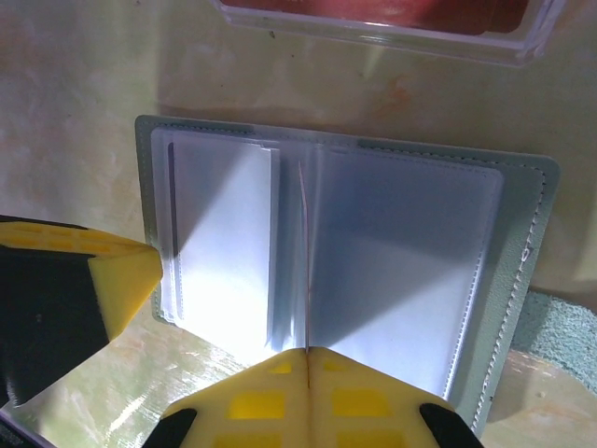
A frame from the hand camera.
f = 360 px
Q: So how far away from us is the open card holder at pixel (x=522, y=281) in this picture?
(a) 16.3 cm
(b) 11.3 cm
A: (b)
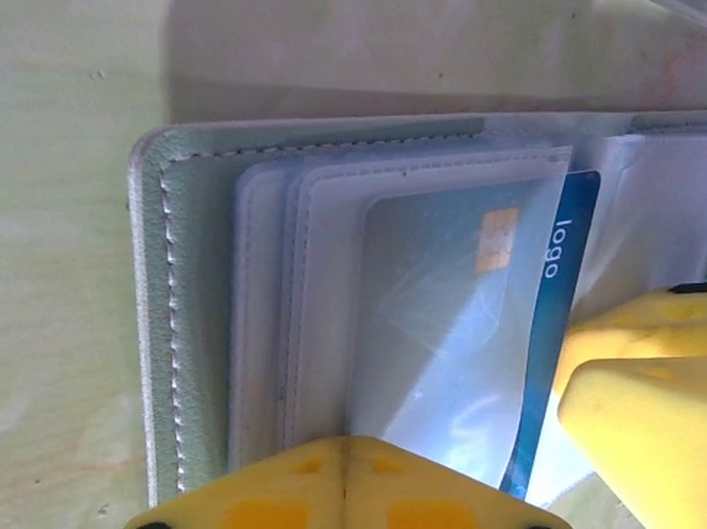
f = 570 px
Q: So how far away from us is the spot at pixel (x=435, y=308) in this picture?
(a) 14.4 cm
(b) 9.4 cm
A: (b)
